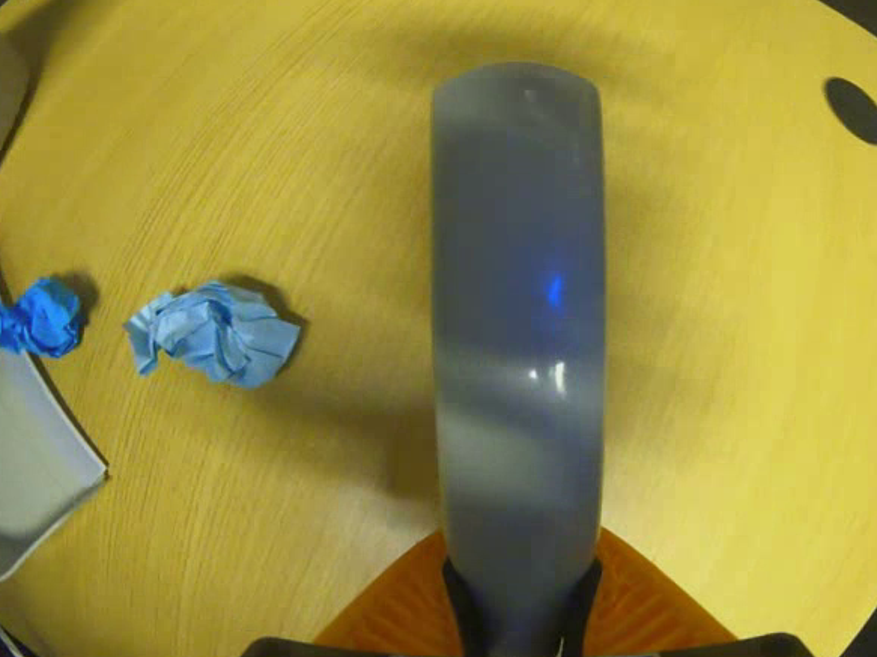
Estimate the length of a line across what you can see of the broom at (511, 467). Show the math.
True size ≈ 3.6 cm
Endpoints: (439, 468), (602, 466)
Size in pixels = sqrt((602 - 439)^2 + (468 - 466)^2) = 163 px
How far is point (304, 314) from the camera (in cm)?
16.2
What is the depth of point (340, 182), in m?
0.163
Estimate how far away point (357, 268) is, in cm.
16.4
